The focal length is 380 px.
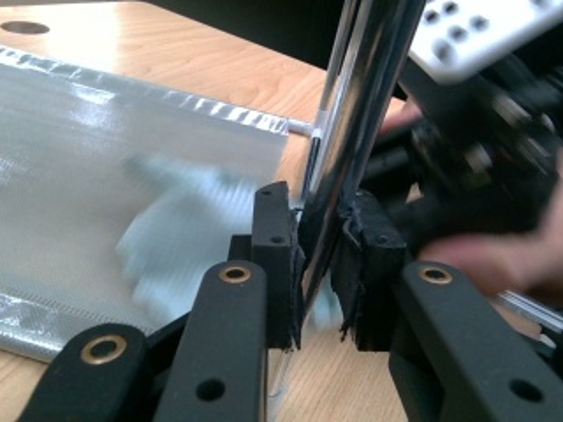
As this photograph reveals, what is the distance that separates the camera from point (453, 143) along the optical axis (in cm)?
13.9

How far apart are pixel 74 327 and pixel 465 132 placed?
6.87 inches

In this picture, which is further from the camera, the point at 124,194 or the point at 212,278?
the point at 124,194

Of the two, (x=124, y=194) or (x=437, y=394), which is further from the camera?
(x=124, y=194)

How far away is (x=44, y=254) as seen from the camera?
0.190m

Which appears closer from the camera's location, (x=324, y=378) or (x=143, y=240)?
(x=324, y=378)

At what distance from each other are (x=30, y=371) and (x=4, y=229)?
0.088 meters

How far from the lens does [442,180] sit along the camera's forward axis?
157 mm

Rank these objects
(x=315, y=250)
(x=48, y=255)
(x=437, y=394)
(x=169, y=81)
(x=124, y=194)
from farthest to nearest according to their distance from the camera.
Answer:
(x=169, y=81) → (x=124, y=194) → (x=48, y=255) → (x=315, y=250) → (x=437, y=394)

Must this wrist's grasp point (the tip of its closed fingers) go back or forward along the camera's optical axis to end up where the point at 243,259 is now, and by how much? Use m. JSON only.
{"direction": "back", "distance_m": 0.025}

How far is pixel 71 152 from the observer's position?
0.262 metres

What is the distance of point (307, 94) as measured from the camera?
0.446 metres

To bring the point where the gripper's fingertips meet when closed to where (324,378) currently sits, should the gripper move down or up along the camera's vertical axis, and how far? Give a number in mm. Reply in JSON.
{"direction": "down", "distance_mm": 67}

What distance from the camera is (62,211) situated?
0.707ft

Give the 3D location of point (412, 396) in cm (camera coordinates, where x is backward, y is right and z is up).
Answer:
(-6.9, 2.4, -3.3)

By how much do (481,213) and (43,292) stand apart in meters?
0.192

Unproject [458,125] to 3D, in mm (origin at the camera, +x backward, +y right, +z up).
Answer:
(-131, 60, 29)

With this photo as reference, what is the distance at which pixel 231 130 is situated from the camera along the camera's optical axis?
1.094 feet

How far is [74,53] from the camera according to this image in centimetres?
40.0

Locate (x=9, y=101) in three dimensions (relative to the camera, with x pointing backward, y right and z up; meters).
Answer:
(-0.298, -0.217, 0.088)

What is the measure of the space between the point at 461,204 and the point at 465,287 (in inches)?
3.55

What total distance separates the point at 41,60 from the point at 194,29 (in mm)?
260

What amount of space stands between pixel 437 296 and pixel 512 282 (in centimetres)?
10.5

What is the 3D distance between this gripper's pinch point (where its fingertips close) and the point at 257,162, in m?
0.195

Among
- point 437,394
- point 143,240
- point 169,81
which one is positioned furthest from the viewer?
point 169,81

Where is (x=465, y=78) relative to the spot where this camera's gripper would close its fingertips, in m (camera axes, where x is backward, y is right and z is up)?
(-0.004, 0.049, 0.048)

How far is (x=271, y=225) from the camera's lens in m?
0.088
